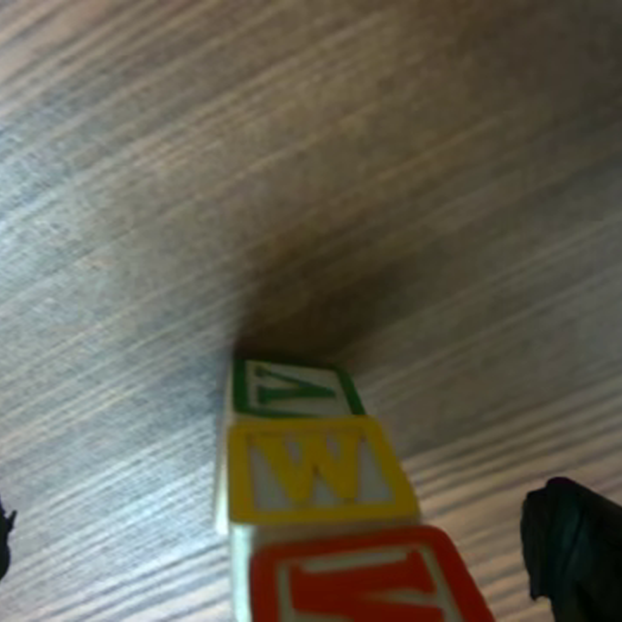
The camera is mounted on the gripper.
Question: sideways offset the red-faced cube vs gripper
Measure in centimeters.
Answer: Right by 1.7 centimetres

